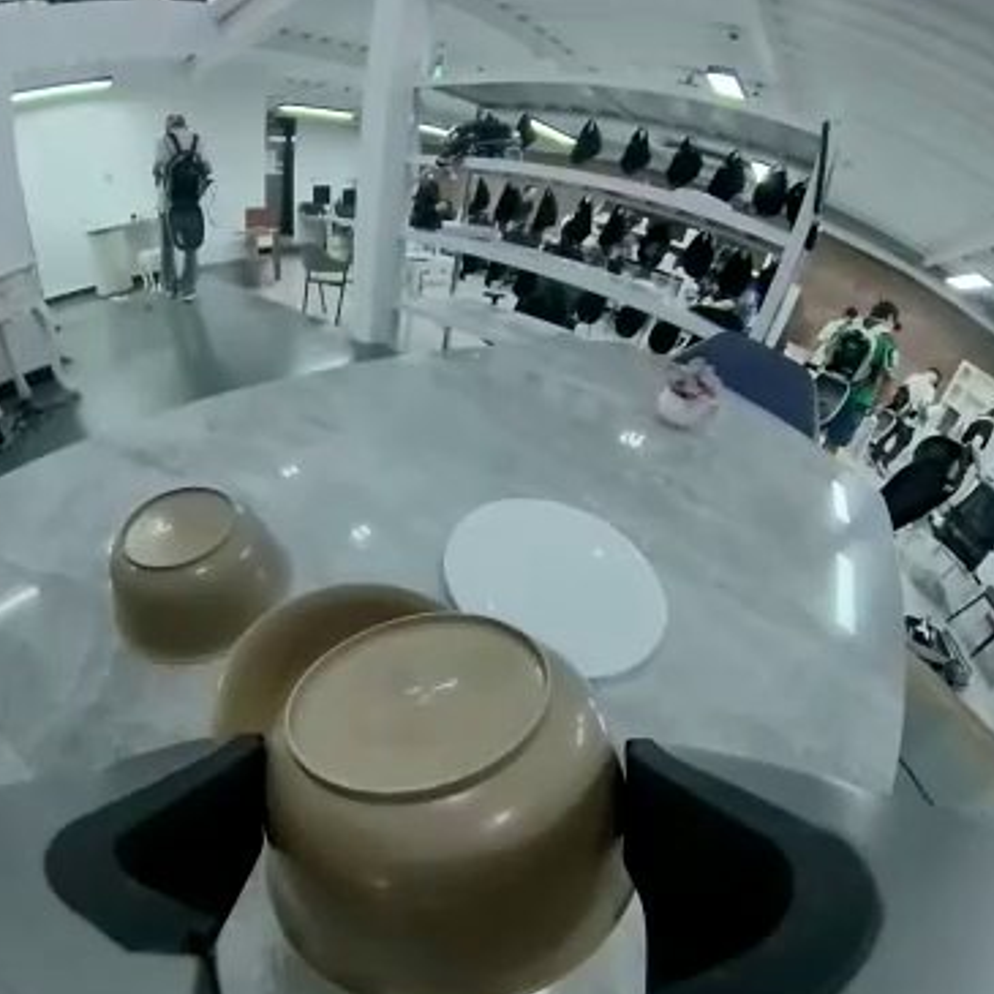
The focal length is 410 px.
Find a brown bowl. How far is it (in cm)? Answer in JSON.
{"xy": [268, 657], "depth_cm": 16.4}
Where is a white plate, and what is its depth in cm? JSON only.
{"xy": [540, 567], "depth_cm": 27.5}
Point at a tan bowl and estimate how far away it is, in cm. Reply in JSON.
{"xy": [445, 867], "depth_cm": 5.7}
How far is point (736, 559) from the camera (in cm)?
32.1
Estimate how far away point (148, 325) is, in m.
2.704
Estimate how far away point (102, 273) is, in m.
2.986
